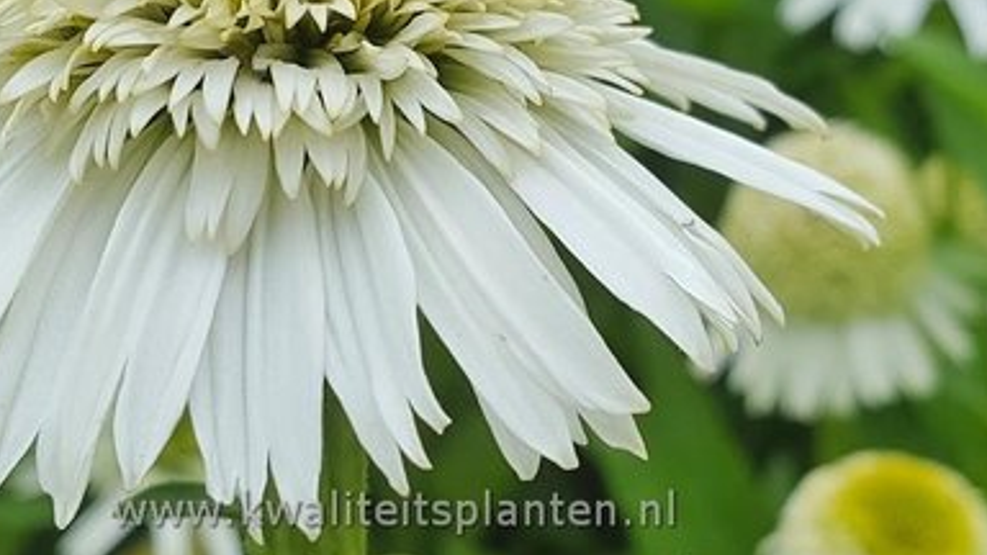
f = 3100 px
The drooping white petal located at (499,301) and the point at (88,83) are 35 mm apart.
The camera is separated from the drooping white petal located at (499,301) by 228 mm.
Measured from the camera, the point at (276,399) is 223 mm away.
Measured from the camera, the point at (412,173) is 235 mm away.
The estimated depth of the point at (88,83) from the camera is 231 mm.
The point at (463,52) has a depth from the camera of 238 mm.
